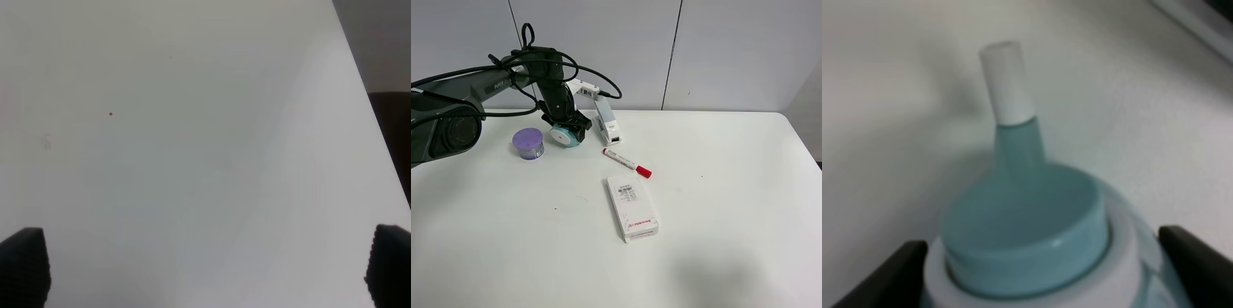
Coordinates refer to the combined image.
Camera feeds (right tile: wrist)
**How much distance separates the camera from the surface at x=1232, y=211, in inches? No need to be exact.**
Approximately 5 inches.

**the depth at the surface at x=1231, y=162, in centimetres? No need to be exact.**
The camera is 12 centimetres from the surface at x=1231, y=162.

